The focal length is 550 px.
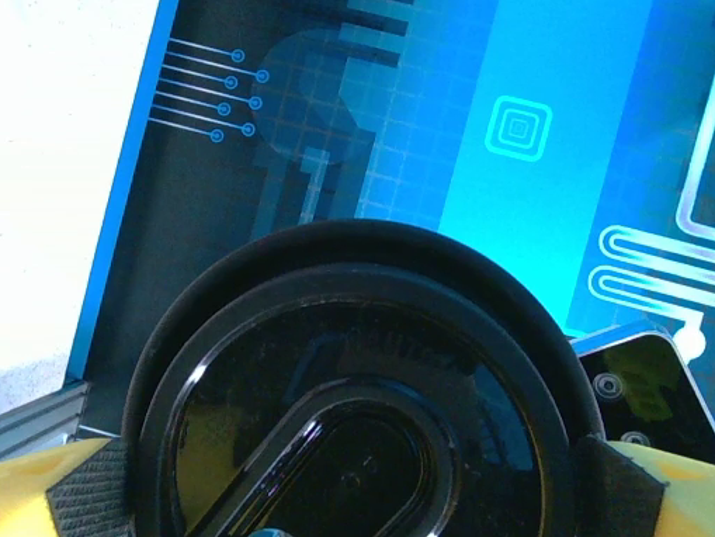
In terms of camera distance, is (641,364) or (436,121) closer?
(641,364)

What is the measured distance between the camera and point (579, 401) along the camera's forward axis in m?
0.094

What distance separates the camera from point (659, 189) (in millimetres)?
703

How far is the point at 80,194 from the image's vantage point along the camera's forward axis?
597mm

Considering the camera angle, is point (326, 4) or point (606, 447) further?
point (326, 4)

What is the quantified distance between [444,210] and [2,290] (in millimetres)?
507

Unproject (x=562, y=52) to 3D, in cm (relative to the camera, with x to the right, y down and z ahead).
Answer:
(26.6, -27.9, 70.8)

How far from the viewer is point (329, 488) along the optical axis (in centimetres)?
8.9

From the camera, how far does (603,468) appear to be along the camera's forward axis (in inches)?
3.35

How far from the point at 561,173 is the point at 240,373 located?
27.40 inches

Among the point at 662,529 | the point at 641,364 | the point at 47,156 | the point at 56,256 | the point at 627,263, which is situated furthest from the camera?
the point at 627,263

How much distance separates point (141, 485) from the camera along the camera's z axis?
0.092 m

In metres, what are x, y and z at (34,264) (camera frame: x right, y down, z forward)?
(-0.329, -0.004, 0.547)

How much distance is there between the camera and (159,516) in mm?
90

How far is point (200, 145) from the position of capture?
2.389ft

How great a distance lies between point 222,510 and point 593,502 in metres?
0.060

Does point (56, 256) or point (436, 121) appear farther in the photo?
point (436, 121)

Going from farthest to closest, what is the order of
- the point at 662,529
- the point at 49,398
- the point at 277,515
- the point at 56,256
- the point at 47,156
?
the point at 49,398 > the point at 56,256 > the point at 47,156 > the point at 277,515 > the point at 662,529

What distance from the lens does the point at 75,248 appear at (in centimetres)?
61.5

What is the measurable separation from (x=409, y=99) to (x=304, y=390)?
0.681 metres

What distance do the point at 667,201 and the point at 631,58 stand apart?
190mm

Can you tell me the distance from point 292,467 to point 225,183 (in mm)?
677

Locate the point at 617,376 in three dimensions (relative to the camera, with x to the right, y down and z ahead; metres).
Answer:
(0.076, 0.032, 0.161)
